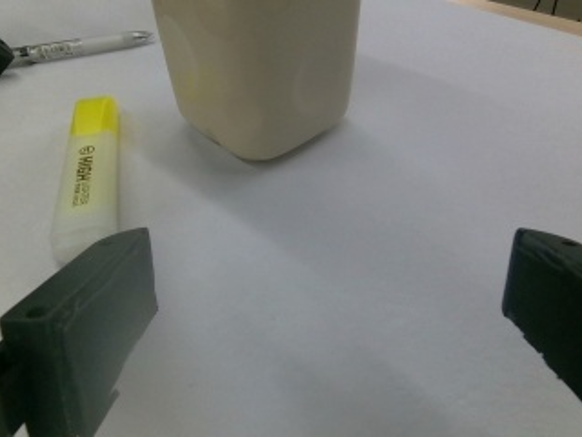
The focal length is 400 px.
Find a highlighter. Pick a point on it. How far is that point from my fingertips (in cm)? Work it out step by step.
Where the fingertips would meet: at (323, 248), depth ≈ 11.2 cm
Highlighter: at (84, 223), depth ≈ 16.0 cm
Forward = object depth − fingertip depth = 16.0 − 11.2 = 4.8 cm
Right of the fingertips ≈ -9.3 cm
Down from the fingertips ≈ -0.7 cm
Total distance = √(forward² + right² + down²) = √(4.8² + (-9.3)² + (-0.7)²) = 10.5 cm
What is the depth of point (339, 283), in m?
0.157
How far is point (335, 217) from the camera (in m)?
0.181
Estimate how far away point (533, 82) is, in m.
0.267
